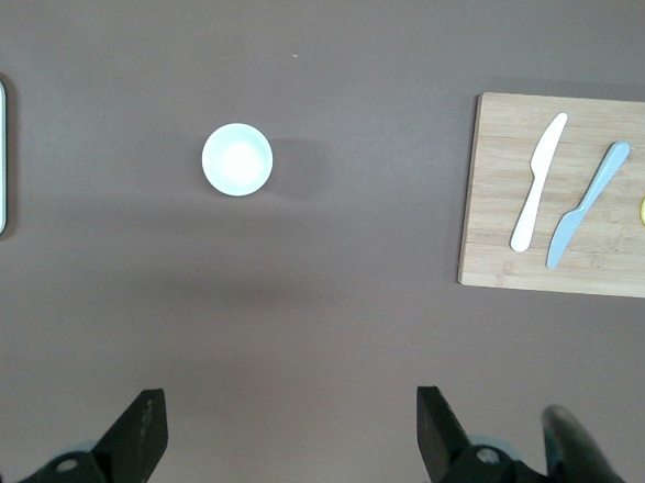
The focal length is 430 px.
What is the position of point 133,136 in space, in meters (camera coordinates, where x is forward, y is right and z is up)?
(0.534, -0.240, 0.133)

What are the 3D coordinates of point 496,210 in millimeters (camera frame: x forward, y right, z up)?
(530, 216, 39)

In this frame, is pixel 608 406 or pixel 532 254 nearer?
pixel 532 254

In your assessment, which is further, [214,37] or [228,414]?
[228,414]

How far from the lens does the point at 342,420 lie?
0.584 m

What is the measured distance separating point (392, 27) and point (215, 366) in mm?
490

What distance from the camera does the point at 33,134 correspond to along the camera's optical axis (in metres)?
0.535

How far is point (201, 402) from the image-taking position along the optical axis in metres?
0.584

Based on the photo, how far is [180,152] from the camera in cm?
53.6

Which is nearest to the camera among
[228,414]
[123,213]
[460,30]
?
[460,30]

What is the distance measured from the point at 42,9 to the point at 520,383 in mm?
777

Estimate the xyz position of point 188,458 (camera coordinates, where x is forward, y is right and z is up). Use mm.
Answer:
(596, -189, -306)

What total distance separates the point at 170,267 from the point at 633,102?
61.1 centimetres

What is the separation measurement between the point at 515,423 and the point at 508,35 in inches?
19.85

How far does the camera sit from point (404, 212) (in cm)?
54.2

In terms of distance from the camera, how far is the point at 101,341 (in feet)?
1.882

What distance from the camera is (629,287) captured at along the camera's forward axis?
0.546m

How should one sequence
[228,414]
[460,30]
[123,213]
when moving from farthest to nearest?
[228,414], [123,213], [460,30]

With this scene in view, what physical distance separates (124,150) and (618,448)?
771 mm

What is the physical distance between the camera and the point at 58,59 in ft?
1.711

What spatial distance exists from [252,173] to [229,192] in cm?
4.2

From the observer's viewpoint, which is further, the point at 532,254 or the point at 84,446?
the point at 84,446

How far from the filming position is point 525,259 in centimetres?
54.0
